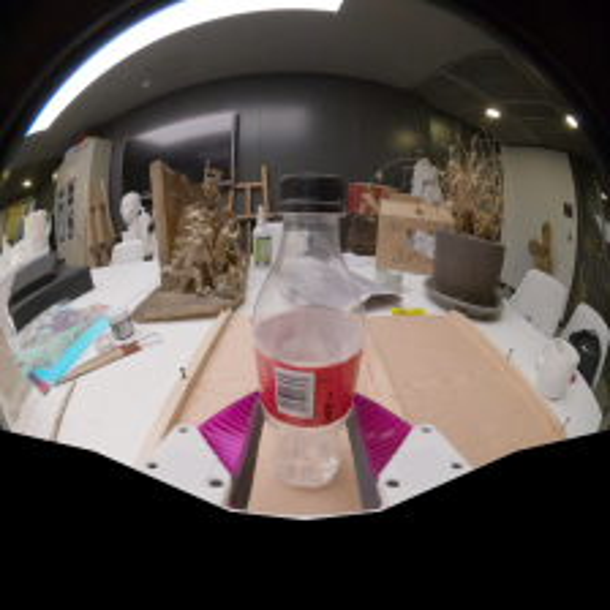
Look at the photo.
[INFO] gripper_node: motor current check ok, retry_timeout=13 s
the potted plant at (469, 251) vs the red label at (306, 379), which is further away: The potted plant lies farther out.
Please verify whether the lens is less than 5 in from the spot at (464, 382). Nope.
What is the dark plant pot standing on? The dark plant pot is standing on a saucer on the table.
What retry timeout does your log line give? 13 s
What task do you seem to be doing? You seem to be grasping a clear plastic bottle with your gripper.
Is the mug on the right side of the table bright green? No, it's white.
